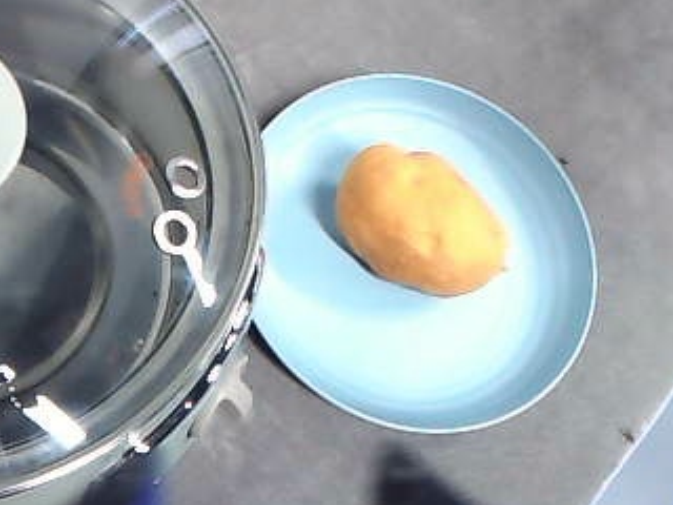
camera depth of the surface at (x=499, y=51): 59.3 cm
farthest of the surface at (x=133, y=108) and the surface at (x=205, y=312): the surface at (x=133, y=108)
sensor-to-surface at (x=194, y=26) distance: 38.7 cm
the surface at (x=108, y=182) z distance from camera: 44.2 cm
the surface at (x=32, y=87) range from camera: 43.1 cm
